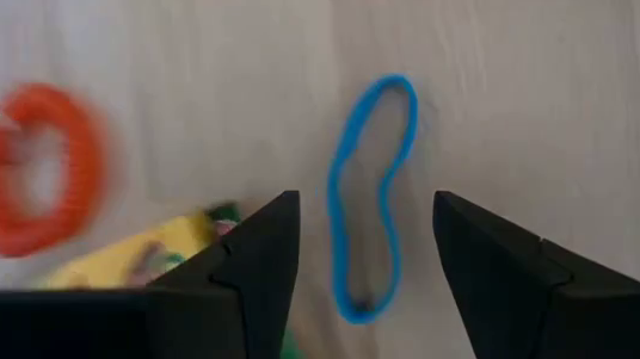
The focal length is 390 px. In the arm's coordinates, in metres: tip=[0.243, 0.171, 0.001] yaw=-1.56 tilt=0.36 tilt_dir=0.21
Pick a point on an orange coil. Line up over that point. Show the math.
Orange coil: at (41, 106)
Going straight down, the gripper lands at: (372, 199)
Offset right in the picture ≈ -0.111 m
Offset up in the picture ≈ 0.031 m
Picture right, in the arm's axes = (cos(yaw), sin(yaw)) = (cos(-1.56), sin(-1.56)) = (0.011, -1.000)
Picture up, in the arm's axes = (-sin(yaw), cos(yaw)) = (1.000, 0.011)
Move = offset right × picture right + offset up × picture up = -0.111 × (0.011, -1.000) + 0.031 × (1.000, 0.011) = (0.030, 0.111) m
Target = tip + move = (0.243, 0.171) + (0.030, 0.111) = (0.273, 0.282) m
Distance to move = √(0.030² + 0.111²) = 0.115 m
Lined up to begin with (within 0.02 m)? 0.115 ≥ 0.02, so no
